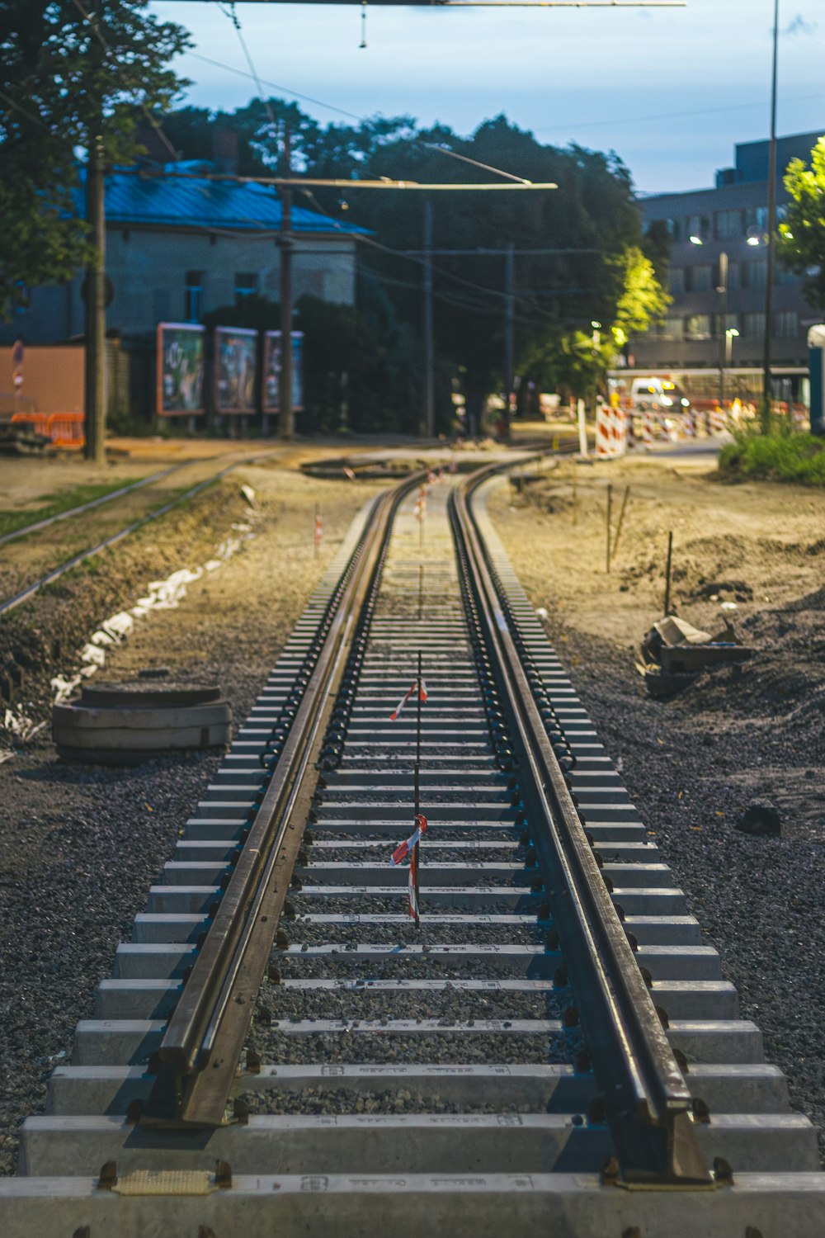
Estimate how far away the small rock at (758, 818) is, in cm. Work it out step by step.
Opposite edges: (736, 822), (781, 822)
Real size ≈ 27.7 cm
Apparent size = 781 - 736 = 45 px
Focal length ≈ 1440 px
Distance from the camera = focal length · real size / apparent size = 1440 · 27.7 / 45 = 886.4 cm
